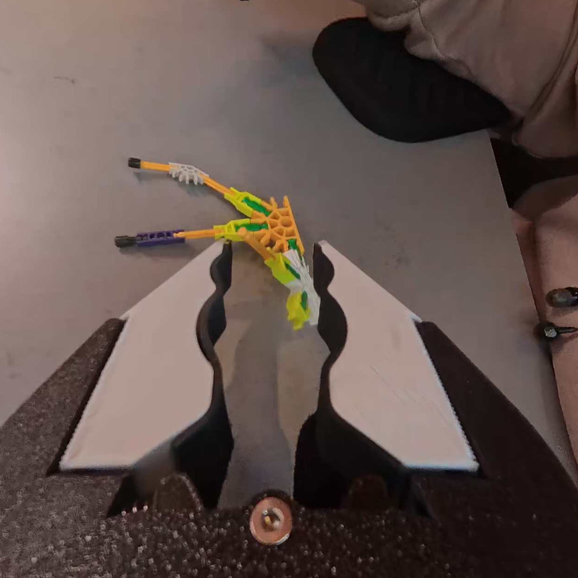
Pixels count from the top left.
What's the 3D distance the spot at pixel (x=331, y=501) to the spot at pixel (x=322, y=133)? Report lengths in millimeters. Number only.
224
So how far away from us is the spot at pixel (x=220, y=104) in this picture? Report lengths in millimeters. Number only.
243
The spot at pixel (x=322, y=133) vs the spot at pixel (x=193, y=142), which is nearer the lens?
spot at pixel (x=193, y=142)
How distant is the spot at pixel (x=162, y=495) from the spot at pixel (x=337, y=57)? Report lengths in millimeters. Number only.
310
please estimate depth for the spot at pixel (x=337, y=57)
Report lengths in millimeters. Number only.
281
